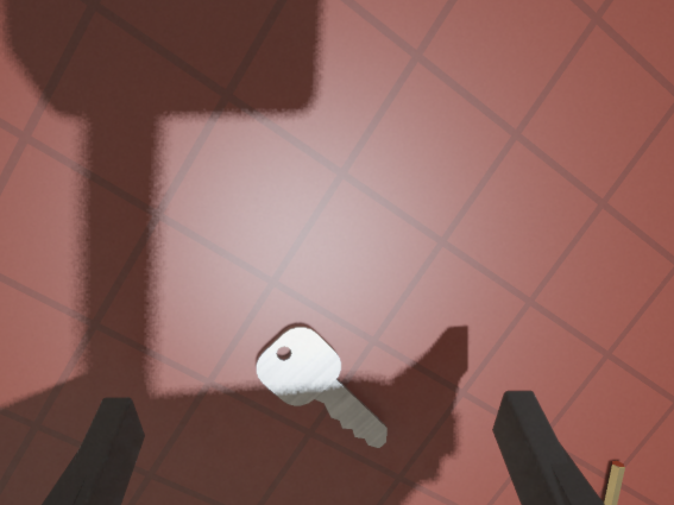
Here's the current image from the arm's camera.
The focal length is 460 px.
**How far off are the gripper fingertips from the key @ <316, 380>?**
1.7 cm

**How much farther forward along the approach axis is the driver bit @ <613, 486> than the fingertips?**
1.2 cm

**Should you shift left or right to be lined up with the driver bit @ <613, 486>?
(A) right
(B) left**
A

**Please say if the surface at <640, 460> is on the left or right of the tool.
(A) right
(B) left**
A

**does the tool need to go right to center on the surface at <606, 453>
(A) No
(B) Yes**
B

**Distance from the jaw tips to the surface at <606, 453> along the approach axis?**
1.8 cm

